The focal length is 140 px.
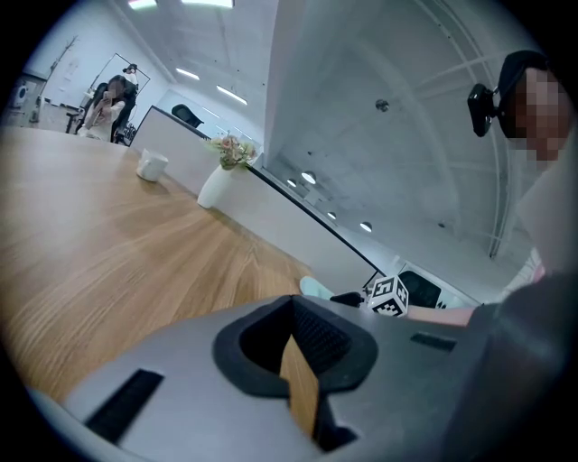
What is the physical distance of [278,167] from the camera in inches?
234.87

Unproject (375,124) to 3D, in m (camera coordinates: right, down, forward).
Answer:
(1.772, -2.151, 2.150)

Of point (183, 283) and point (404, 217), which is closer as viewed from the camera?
point (183, 283)

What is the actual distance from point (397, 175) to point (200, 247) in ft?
13.66

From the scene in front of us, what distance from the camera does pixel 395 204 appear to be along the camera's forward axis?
3754mm

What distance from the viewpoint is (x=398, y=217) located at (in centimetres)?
409.7

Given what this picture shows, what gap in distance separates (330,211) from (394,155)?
432.9 centimetres

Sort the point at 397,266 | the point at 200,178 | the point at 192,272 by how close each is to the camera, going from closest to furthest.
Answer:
1. the point at 192,272
2. the point at 200,178
3. the point at 397,266

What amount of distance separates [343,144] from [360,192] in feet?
6.57

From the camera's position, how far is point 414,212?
331.0cm

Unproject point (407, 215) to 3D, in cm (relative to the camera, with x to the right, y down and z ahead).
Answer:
(387.0, -43.0, 365.1)

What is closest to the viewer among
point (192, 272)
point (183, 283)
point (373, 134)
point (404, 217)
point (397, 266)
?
point (183, 283)

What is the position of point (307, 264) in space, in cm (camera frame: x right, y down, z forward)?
(10.4, 21.6, 78.2)

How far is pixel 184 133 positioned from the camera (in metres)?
0.47

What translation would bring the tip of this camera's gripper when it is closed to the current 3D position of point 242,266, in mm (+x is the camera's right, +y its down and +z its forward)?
(-134, 49, 235)

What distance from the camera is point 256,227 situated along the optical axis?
0.66m

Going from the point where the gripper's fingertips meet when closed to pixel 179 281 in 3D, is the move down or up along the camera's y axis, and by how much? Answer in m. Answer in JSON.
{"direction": "down", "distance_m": 0.031}

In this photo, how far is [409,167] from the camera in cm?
237.8

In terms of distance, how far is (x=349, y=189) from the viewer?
4.97m

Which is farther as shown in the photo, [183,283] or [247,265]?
[247,265]

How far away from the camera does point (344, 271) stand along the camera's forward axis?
86.2 cm

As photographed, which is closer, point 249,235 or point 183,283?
point 183,283

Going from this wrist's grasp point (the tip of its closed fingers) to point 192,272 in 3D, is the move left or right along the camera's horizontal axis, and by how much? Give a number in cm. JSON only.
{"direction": "left", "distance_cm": 18.5}

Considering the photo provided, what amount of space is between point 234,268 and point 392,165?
155.65 inches

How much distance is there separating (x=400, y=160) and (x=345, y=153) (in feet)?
5.11

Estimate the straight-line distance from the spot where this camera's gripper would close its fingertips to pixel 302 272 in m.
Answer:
0.53

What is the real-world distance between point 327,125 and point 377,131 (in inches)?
51.94
